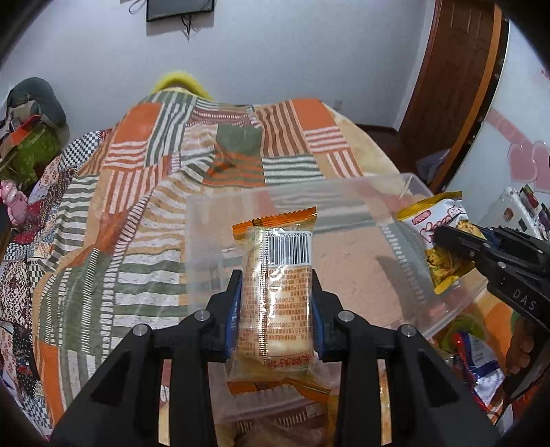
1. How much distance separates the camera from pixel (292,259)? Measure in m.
0.102 m
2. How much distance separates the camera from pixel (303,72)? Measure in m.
1.255 m
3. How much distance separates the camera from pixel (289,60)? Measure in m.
1.155 m
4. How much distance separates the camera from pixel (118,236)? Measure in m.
0.212 m
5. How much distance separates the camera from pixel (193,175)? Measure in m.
0.345 m
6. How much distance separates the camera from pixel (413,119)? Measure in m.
1.618 m
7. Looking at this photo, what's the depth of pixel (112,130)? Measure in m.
0.432 m
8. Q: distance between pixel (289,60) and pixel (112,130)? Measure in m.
1.260 m
